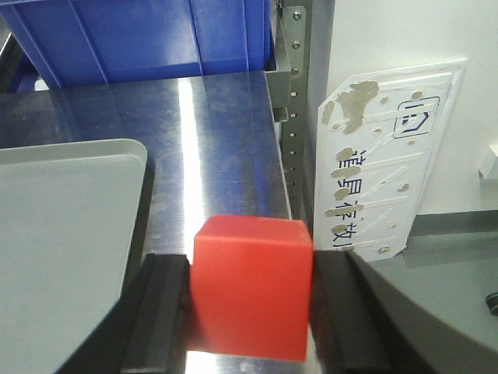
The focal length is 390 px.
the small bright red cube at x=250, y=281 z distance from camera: 9.8 cm
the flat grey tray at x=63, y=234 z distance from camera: 34.1 cm
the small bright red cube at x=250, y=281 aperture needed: 3.1 cm
